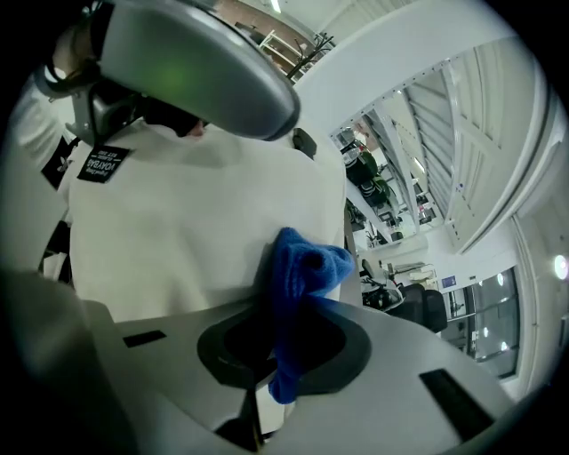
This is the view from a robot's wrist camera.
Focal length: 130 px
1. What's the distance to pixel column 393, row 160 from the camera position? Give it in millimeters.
929 mm
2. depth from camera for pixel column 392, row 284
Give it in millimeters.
738 mm
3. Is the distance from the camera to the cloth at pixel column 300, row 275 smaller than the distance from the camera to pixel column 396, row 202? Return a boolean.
true
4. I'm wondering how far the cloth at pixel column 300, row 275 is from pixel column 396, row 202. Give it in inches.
63.6 in
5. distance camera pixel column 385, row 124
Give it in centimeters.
45.8 cm
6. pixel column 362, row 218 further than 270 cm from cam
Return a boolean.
false
